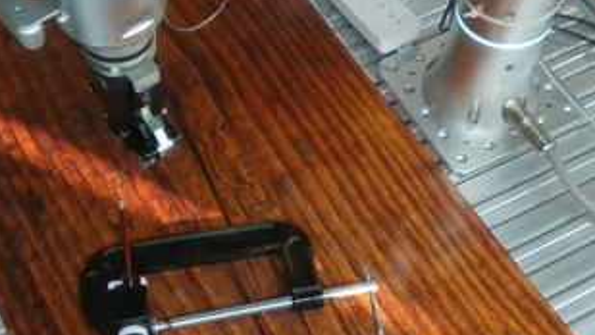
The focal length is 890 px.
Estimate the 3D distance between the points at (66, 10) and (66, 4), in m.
0.009
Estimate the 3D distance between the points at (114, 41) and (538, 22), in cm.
56.1
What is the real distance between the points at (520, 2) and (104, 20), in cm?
53.3
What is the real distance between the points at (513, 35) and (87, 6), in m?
0.57
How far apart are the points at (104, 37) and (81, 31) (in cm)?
2.0
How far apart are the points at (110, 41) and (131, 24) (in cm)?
2.5
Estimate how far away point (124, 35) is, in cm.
75.7
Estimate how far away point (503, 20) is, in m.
1.07
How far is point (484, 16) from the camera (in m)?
1.08
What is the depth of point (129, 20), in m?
0.74
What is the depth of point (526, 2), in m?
1.04
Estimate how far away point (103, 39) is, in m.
0.76
